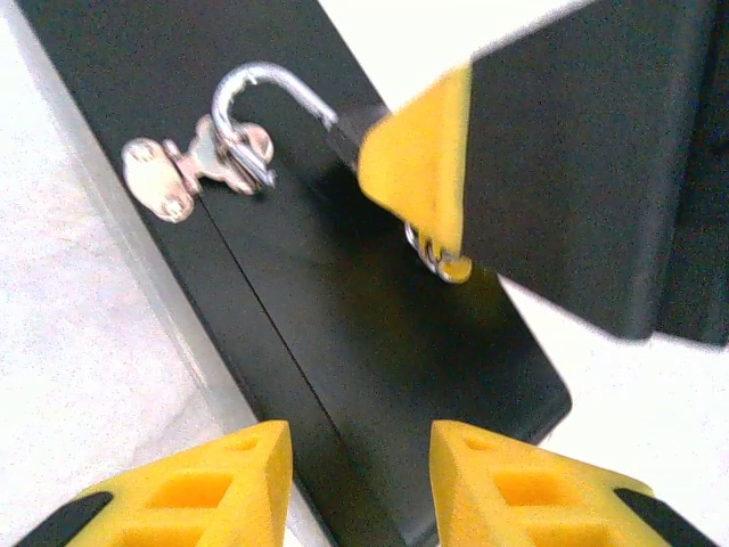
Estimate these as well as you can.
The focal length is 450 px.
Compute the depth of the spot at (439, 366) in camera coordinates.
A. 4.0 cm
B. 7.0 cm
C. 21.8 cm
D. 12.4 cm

D

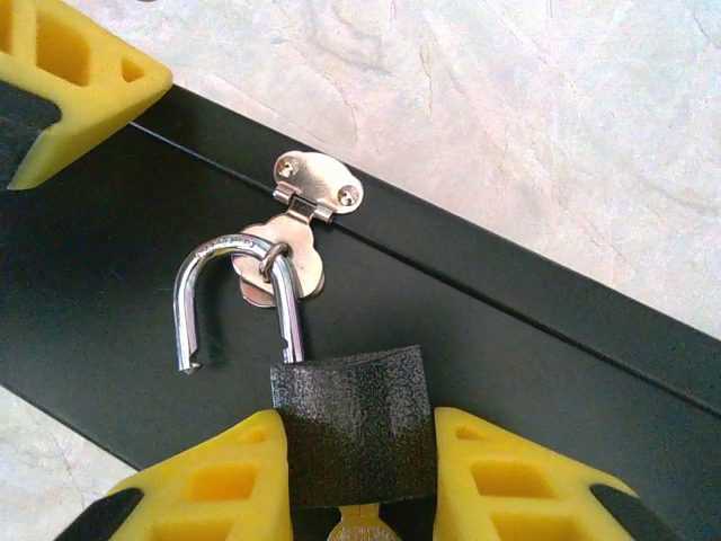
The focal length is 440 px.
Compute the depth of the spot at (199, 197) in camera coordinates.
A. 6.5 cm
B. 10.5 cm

B

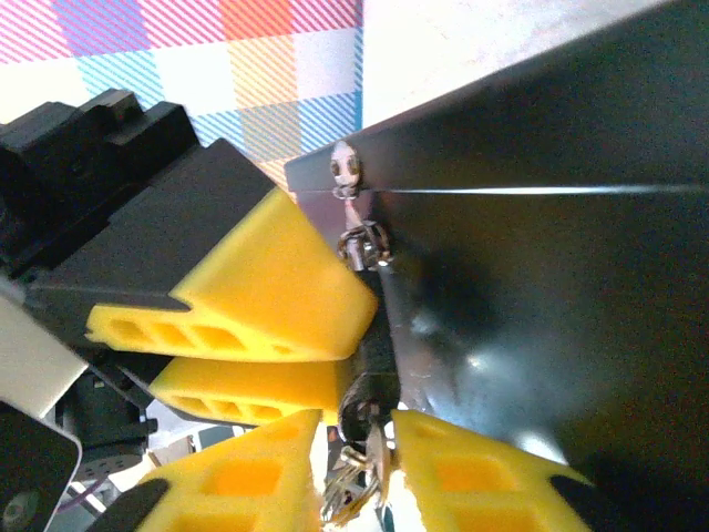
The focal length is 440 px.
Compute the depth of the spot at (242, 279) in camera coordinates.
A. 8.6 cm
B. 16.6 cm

A

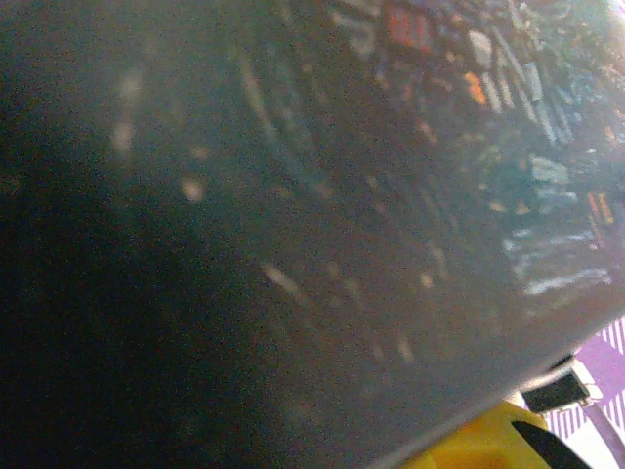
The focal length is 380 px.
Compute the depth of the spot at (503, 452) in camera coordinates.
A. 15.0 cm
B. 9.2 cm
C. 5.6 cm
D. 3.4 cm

C

